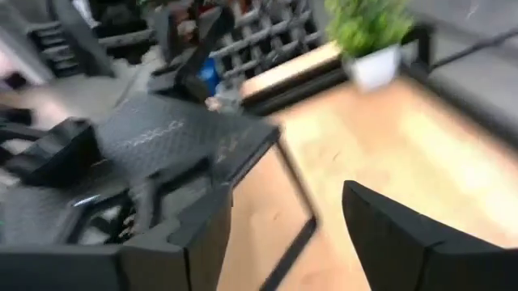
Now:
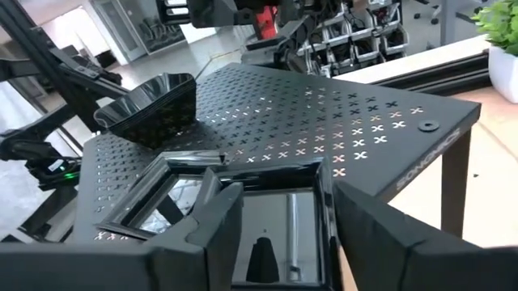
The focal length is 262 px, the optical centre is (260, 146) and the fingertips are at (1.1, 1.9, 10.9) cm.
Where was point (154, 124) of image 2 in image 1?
[66, 167]
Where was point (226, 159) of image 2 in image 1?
[128, 191]
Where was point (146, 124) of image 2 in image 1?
[58, 169]
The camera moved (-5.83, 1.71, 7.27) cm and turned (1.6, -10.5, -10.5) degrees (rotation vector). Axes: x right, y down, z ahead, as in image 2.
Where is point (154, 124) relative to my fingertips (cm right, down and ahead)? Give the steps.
In image 1: (66, 167)
Lens distortion: small, but the parallax is too slight for a reliable depth
Estimated depth ≈ 23.6 cm
Right of the camera = (x - centre x) * depth / focal length = (154 - 260) * 23.6 / 262 = -9.5 cm
Down from the camera = (y - centre y) * depth / focal length = (124 - 146) * 23.6 / 262 = -2.0 cm
Offset = (right, down, depth) - fingertips = (-9.5, -2.0, 23.6) - (1.1, 1.9, 10.9) = (-10.6, -3.9, 12.7) cm
Between the fingers? no
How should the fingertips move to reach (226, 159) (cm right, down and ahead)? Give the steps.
In image 1: (128, 191)
Lens distortion: small
With the camera's turn undone = (128, 191) rotated by (-1.6, 10.5, 10.5) degrees = (177, 176)
Disparity in x = 177 - 226 = -49 px
Pixels from centre = 177 - 260 = -83 px
Depth = (focal length * move right - pixels from centre * move ahead) / disparity = (262 * (-5.83) - (-83) * 7.27) / (-49) = (-1527.46 - (-603.41)) / (-49) = -924.05 / (-49) = 18.9 cm
Right of the camera = (x - centre x) * depth / focal length = (226 - 260) * 18.9 / 262 = -2.5 cm
Down from the camera = (y - centre y) * depth / focal length = (159 - 146) * 18.9 / 262 = 0.9 cm
Offset = (right, down, depth) - fingertips = (-2.5, 0.9, 18.9) - (1.1, 1.9, 10.9) = (-3.6, -1.0, 8.0) cm
Between the fingers? no
